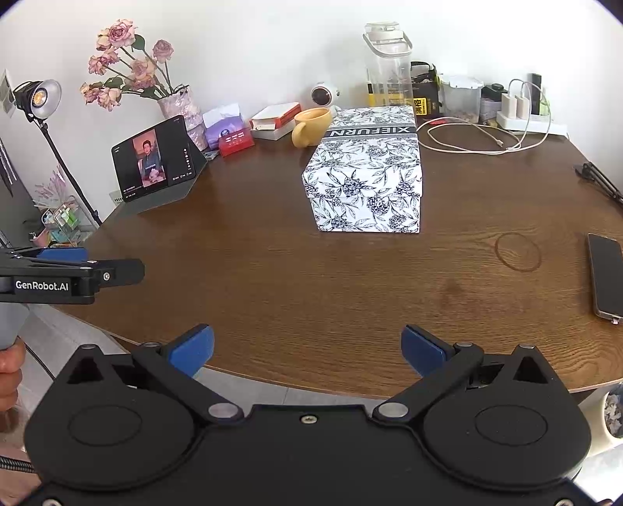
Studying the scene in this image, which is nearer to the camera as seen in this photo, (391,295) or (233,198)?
(391,295)

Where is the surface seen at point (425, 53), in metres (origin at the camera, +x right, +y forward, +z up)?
(0.275, 0.543, 0.526)

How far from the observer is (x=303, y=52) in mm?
648

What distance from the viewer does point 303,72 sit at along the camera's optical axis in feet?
2.285

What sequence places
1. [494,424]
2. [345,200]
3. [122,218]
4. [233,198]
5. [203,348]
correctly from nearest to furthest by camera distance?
[494,424] → [203,348] → [345,200] → [233,198] → [122,218]

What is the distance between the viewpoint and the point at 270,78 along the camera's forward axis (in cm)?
72.6

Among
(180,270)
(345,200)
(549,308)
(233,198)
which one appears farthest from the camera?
(233,198)

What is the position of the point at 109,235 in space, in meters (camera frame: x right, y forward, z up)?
(-0.554, 0.630, 0.076)

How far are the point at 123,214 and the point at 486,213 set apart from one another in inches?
33.77

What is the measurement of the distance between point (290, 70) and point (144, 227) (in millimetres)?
584

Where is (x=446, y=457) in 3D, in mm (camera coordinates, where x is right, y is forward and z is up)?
(24, 41, -36)

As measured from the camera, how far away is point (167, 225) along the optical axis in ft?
1.769

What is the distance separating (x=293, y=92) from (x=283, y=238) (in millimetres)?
592

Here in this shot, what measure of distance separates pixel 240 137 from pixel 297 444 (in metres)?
0.769

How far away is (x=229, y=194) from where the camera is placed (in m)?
0.538

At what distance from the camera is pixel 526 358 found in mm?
73

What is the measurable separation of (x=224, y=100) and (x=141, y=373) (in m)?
0.956

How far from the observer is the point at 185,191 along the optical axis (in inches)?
24.49

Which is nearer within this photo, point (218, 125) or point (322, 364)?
point (322, 364)

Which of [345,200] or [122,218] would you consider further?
[122,218]

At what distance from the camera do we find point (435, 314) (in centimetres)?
26.2

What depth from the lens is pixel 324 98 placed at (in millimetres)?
680

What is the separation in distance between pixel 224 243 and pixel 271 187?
0.145 meters
